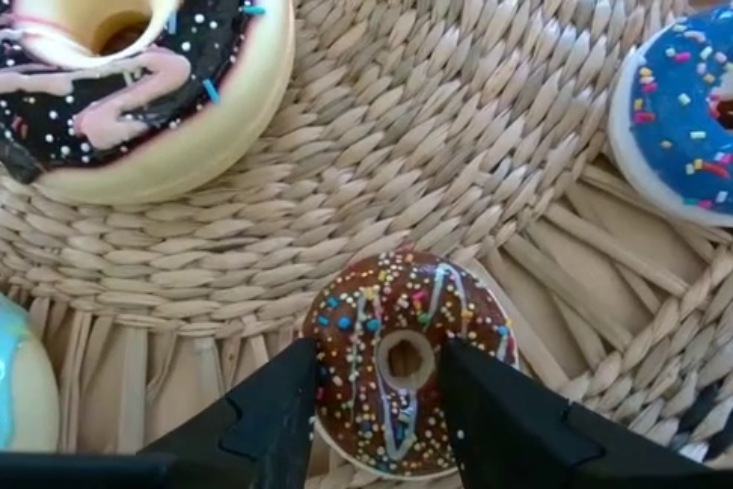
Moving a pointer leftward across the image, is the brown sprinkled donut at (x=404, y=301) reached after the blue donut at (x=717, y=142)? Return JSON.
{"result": "yes"}
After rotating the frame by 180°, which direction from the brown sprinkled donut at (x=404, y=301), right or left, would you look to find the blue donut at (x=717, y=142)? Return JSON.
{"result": "left"}
